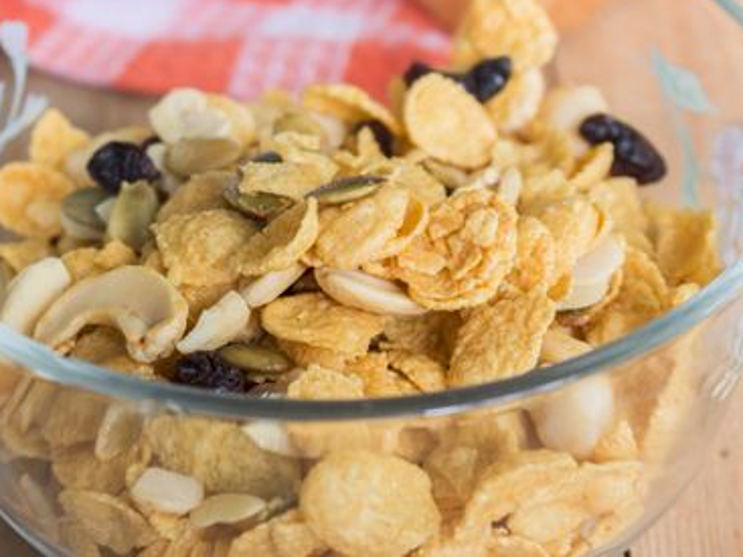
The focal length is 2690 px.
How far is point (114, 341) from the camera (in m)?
0.447
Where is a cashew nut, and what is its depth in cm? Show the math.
Position in the image: (120, 310)
Endpoints: (45, 310), (187, 312)
Span in the image = √((187 − 45)² + (312 − 310)²) = 142 px
Real span ≈ 2.3 cm
Distance from the camera = focal length × real span / span in the image = 2690 × 2.3 / 142 = 43.6 cm
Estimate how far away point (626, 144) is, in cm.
50.5
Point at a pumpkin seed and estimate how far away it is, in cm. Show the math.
Position in the image: (201, 154)
Endpoints: (167, 161), (241, 148)
Span in the image = √((241 − 167)² + (161 − 148)²) = 75 px
Real span ≈ 1.4 cm
Distance from the camera = focal length × real span / span in the image = 2690 × 1.4 / 75 = 50.2 cm
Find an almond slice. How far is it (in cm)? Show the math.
Position in the image: (367, 292)
Endpoints: (314, 274), (424, 310)
Span in the image = √((424 − 314)² + (310 − 274)²) = 116 px
Real span ≈ 1.9 cm
Distance from the camera = focal length × real span / span in the image = 2690 × 1.9 / 116 = 44.1 cm
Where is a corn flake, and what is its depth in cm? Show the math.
Position in the image: (221, 456)
Endpoints: (144, 428), (296, 485)
Span in the image = √((296 − 144)² + (485 − 428)²) = 162 px
Real span ≈ 2.5 cm
Distance from the camera = focal length × real span / span in the image = 2690 × 2.5 / 162 = 41.5 cm
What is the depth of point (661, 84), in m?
0.540
